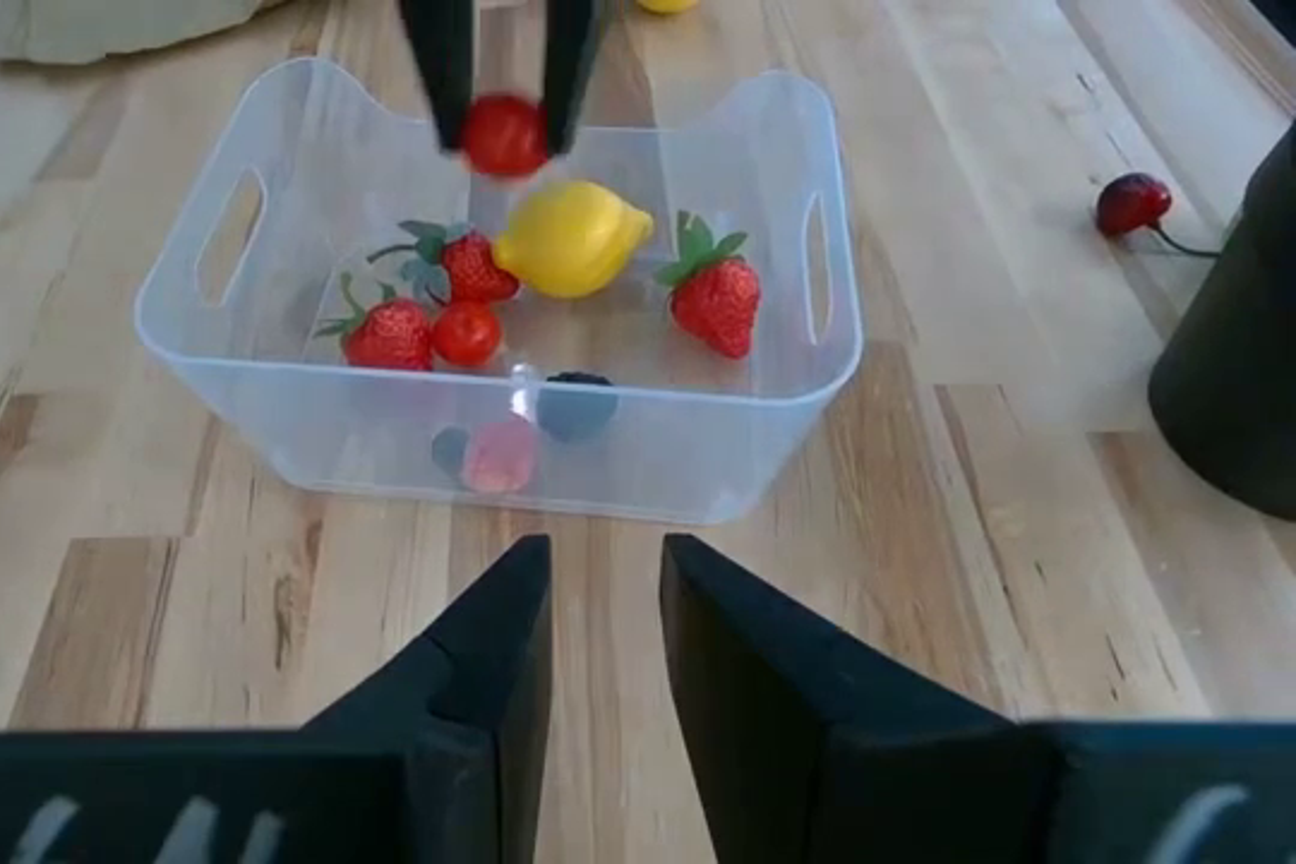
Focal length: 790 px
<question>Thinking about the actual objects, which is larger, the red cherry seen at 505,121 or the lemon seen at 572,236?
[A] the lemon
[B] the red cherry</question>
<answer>[A]</answer>
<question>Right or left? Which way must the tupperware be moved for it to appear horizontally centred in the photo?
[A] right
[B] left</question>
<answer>[A]</answer>
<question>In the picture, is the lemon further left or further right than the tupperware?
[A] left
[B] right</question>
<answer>[B]</answer>
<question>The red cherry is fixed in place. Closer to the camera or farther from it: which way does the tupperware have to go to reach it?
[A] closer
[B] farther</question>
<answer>[A]</answer>
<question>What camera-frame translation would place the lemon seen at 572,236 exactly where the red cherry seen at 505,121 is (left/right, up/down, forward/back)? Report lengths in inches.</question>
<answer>left 0.8in / up 0.3in / back 3.3in</answer>
